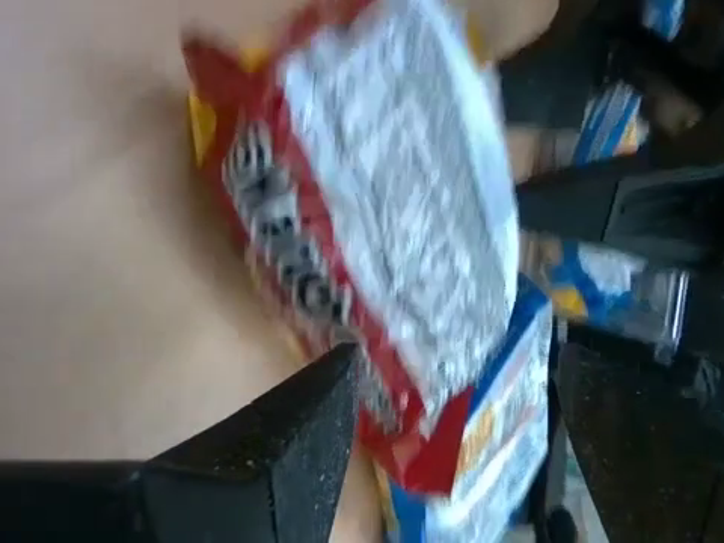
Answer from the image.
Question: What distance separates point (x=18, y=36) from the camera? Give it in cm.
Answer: 6.8 cm, roughly.

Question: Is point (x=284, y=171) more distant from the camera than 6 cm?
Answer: yes

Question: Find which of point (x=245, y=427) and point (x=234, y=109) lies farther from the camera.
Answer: Point (x=234, y=109), I'd say.

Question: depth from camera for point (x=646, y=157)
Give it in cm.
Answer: About 13.5 cm from the camera.

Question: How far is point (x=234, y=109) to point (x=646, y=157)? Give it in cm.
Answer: Best guess: 11.4 cm.

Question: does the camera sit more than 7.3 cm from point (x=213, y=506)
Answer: no

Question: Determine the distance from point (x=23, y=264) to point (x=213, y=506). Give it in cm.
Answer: Straight line: 4.6 cm.

